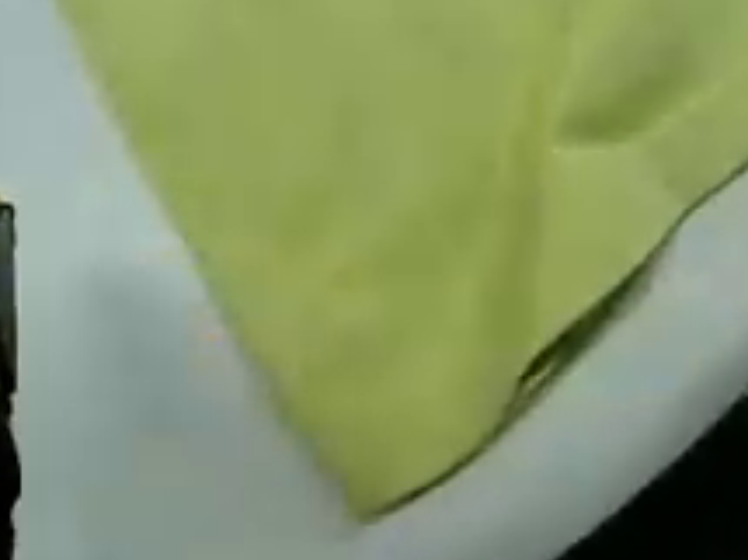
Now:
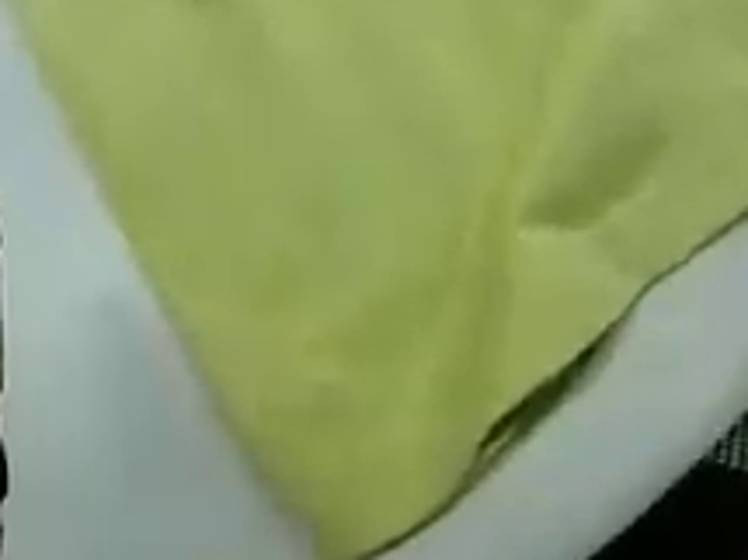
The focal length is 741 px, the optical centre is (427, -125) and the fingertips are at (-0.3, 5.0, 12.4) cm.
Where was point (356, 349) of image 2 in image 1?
[386, 276]
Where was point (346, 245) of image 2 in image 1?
[373, 163]
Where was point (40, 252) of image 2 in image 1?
[56, 192]
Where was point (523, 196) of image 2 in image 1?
[559, 109]
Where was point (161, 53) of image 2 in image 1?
out of view
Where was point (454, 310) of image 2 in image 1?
[491, 231]
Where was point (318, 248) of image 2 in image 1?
[344, 170]
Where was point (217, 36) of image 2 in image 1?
out of view
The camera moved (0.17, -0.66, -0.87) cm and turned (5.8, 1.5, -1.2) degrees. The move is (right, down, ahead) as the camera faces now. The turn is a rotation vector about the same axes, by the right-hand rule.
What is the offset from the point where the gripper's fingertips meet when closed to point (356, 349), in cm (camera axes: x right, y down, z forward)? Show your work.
In image 1: (386, 276)
Lens distortion: too large to triangulate
Depth by eye ≈ 13.1 cm
Right of the camera ≈ -1.5 cm
Down from the camera ≈ 9.9 cm
From the fingertips = (right, down, depth) − fingertips = (-1.5, 9.9, 13.1) − (-0.3, 5.0, 12.4) = (-1.2, 4.9, 0.7) cm
Is that point where the fingertips would close? no
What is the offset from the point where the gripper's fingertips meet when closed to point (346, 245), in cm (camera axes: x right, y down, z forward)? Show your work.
In image 1: (373, 163)
Lens distortion: too large to triangulate
Depth by eye ≈ 14.6 cm
Right of the camera ≈ -1.8 cm
Down from the camera ≈ 8.0 cm
From the fingertips = (right, down, depth) − fingertips = (-1.8, 8.0, 14.6) − (-0.3, 5.0, 12.4) = (-1.5, 3.0, 2.2) cm
Is that point where the fingertips would close? no
